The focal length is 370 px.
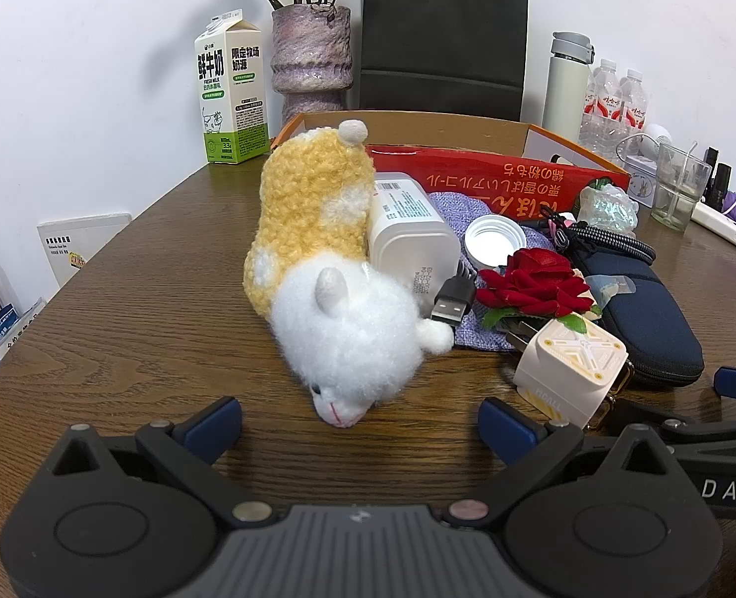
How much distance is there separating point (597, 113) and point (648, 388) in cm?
58.9

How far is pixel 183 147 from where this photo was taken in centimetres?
65.8

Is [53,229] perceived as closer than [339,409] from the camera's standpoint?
No

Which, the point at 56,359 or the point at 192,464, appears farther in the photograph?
the point at 56,359

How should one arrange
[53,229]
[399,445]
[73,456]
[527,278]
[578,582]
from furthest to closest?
[53,229] > [527,278] > [399,445] > [73,456] > [578,582]

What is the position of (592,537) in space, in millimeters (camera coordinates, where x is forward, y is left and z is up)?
(44, -38, -39)

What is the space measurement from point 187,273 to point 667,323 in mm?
310

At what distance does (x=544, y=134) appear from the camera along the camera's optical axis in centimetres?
41.3

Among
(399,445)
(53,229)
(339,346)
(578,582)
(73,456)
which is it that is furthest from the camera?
(53,229)

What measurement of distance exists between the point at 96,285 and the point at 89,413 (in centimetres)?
13.7

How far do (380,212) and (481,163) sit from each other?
0.14 metres

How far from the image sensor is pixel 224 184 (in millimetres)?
405

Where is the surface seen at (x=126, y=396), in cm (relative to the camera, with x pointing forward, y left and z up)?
(15.3, 12.1, -4.8)

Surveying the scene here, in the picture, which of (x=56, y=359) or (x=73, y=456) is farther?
(x=56, y=359)

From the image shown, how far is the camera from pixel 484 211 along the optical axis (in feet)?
0.87

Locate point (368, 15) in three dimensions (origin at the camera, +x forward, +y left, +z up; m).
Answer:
(0.426, -0.003, 0.414)

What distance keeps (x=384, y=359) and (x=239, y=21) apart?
0.50 metres

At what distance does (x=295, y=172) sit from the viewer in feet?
0.48

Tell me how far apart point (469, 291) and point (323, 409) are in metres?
0.08

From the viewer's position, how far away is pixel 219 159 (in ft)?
1.58

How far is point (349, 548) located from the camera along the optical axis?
0.05m

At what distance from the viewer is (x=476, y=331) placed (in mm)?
186

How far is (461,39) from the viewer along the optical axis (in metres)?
0.43
